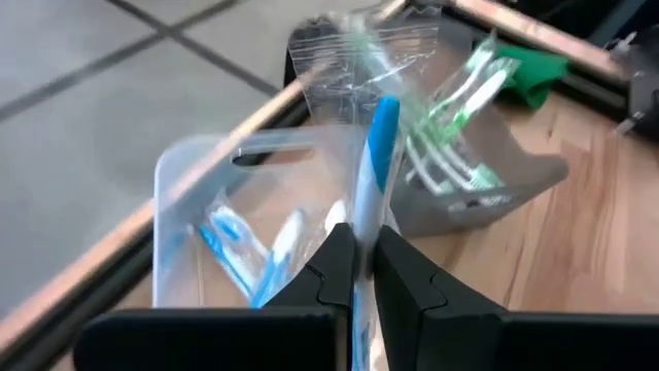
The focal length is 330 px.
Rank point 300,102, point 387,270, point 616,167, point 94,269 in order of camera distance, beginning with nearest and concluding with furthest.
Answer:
1. point 387,270
2. point 94,269
3. point 300,102
4. point 616,167

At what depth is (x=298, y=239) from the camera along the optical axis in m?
0.227

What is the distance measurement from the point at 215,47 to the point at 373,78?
1.712m

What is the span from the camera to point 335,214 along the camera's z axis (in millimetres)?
243

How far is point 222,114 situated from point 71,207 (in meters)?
0.660

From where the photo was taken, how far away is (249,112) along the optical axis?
59.17 inches

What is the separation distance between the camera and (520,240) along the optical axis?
0.295 m

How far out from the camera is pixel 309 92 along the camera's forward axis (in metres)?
0.324

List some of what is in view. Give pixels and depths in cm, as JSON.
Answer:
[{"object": "blue-handled toothbrush", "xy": [376, 155], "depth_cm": 9.6}]

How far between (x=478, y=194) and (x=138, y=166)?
1316 millimetres

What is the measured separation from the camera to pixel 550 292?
10.65 inches

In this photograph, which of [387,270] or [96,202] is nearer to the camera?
[387,270]

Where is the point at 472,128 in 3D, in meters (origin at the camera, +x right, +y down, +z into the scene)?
(0.126, -0.054, 0.299)

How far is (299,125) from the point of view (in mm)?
319

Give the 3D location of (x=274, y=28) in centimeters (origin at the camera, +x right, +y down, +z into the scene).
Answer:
(-33.4, -93.4, 193.9)

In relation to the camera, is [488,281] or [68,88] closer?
[488,281]

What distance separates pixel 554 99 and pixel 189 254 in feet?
1.545

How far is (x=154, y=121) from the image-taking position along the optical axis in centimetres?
138.3
